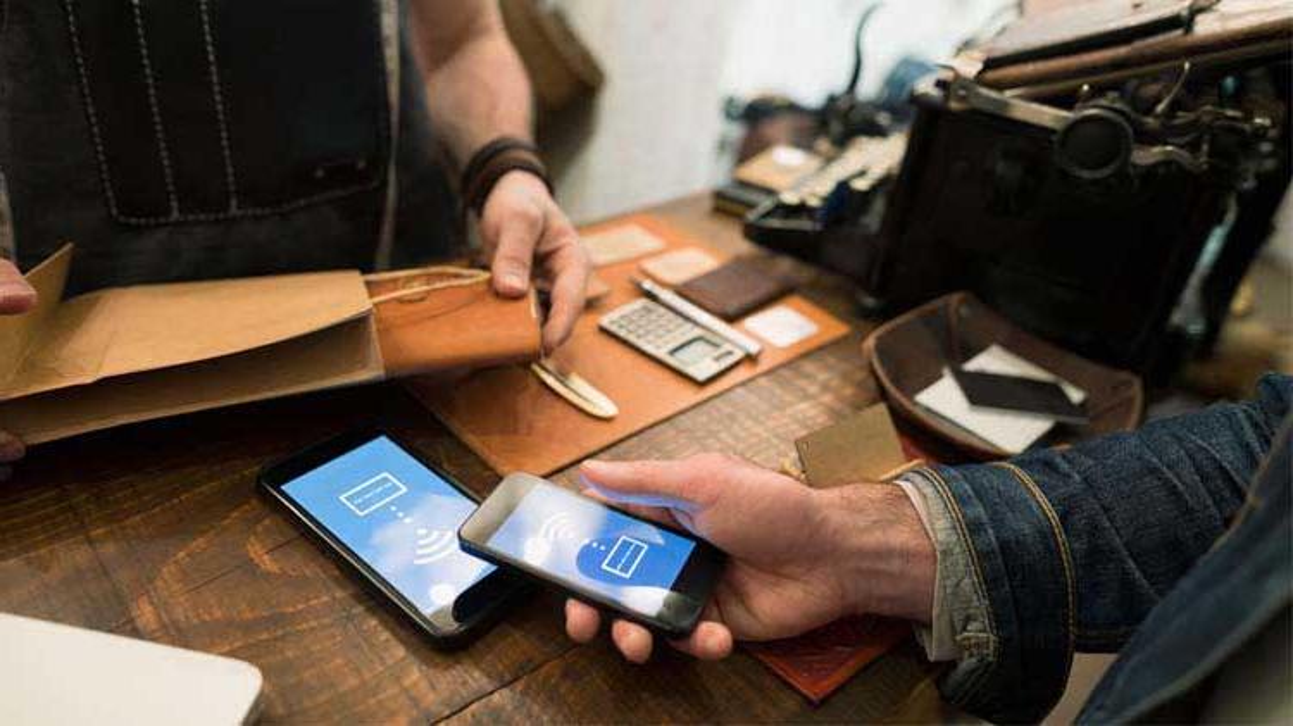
### teleop here, will the smartphone at 395,531 fit between the pads at 4 cm open?
nope

### Which of the calculator at 671,338 or the smartphone at 395,531 is the shorter distance from the camera? Tell me briefly.
The smartphone is nearer the lens.

### Compute the depth of the leather wallet at 737,288 in camera coordinates. A rough figure will do. Tell me briefly.
Around 86 cm.

